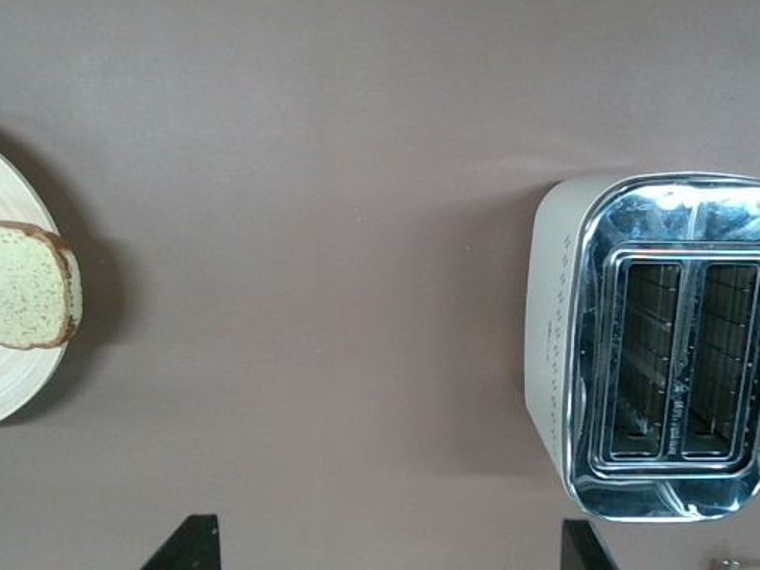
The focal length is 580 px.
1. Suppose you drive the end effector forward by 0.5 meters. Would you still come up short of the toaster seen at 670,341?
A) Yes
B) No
B
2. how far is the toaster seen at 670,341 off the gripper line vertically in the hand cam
0.019 meters up.
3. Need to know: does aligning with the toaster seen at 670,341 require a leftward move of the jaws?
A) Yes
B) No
B
